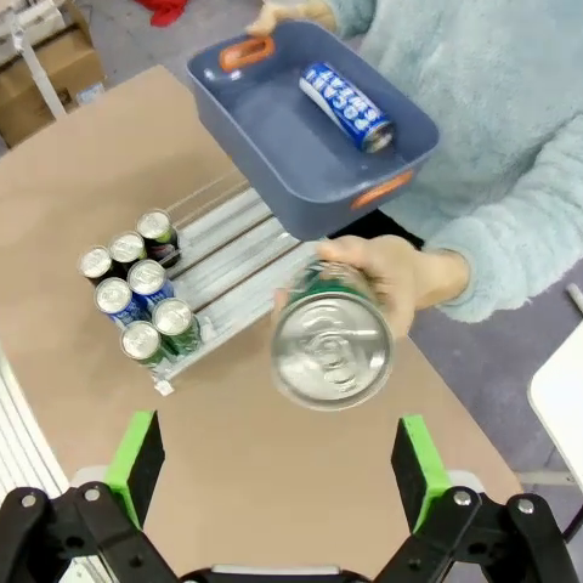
<question>Estimate depth: the blue can @ (356,114). (Unit: centimeters) Digits only.</question>
<answer>47.1</answer>
<question>I'm about to grab the green can @ (175,321). How wide is it? (Unit: centimeters) Digits only.</question>
<answer>5.0</answer>
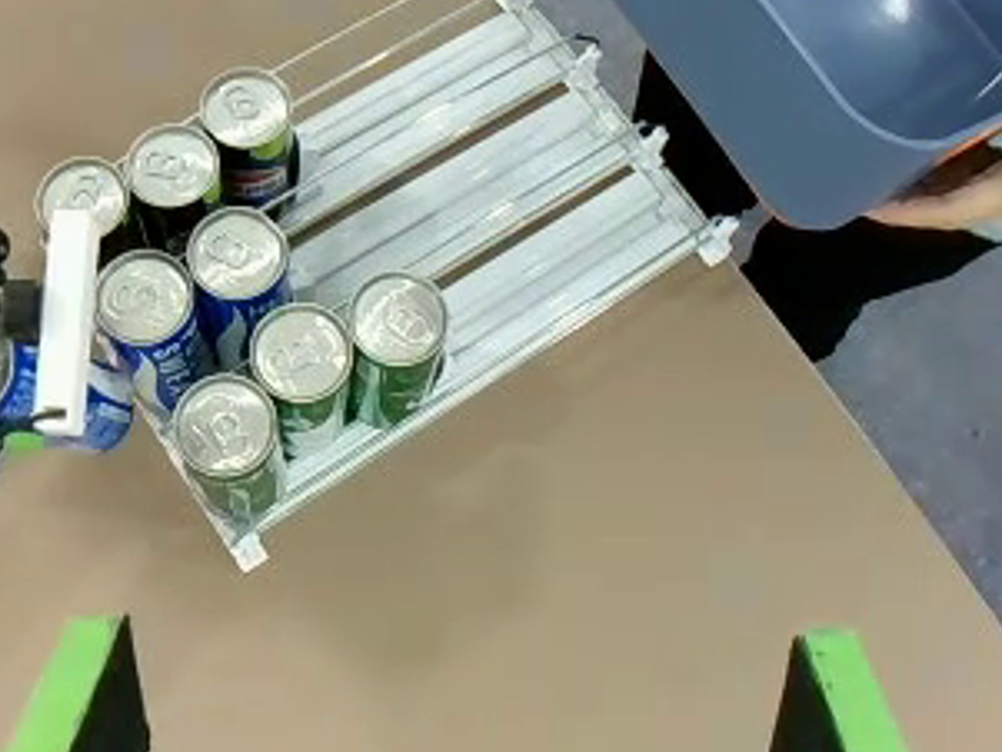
<question>Estimate depth: the blue can @ (144,291). (Unit: centimeters) Digits only.</question>
<answer>59.5</answer>
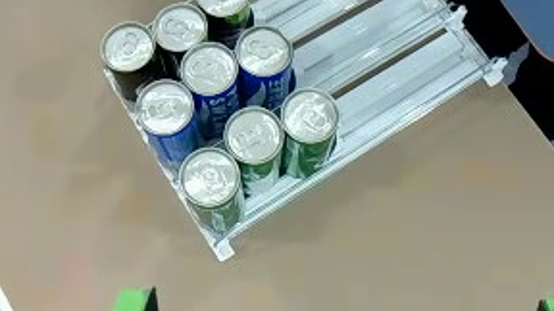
<question>Estimate depth: the blue can @ (164,104). (Unit: centimeters) Digits only.</question>
<answer>59.2</answer>
